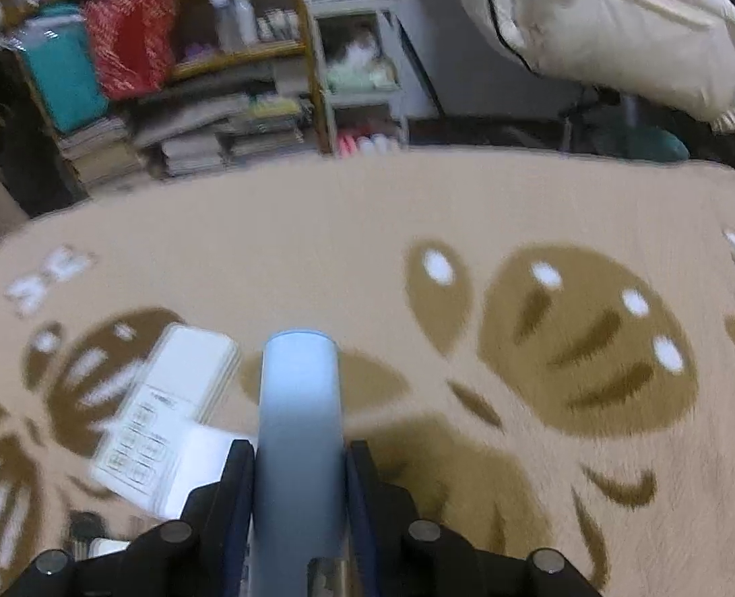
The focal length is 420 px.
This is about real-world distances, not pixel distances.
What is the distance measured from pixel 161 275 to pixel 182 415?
0.137m

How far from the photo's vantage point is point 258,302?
26.7 centimetres

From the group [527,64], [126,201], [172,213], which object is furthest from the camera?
[527,64]

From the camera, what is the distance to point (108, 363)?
0.765ft

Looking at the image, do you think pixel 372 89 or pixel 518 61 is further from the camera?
pixel 372 89

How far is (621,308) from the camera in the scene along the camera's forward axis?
251 millimetres

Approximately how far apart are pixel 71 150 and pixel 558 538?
1.159 meters

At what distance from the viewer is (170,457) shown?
0.590 ft

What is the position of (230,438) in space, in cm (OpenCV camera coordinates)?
(-6.3, 6.5, 17.9)

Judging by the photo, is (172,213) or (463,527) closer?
(463,527)

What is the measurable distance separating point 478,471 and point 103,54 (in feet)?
3.232

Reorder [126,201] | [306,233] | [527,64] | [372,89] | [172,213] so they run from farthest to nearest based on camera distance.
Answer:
[372,89]
[527,64]
[126,201]
[172,213]
[306,233]

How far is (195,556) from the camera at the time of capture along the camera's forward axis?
2.53 inches

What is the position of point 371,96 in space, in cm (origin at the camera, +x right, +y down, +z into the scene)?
(2.4, -47.6, 90.0)

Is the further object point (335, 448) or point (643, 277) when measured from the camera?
point (643, 277)

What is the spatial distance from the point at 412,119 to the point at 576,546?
4.284ft

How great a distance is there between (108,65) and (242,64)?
1.057ft

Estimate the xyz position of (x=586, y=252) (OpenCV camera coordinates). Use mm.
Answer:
(171, -39, 291)

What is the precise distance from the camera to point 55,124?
0.739m

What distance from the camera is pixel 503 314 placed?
25.2cm

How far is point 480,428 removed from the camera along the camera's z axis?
0.669 feet

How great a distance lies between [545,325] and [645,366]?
7.5cm

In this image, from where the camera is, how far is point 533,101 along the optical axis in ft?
4.050
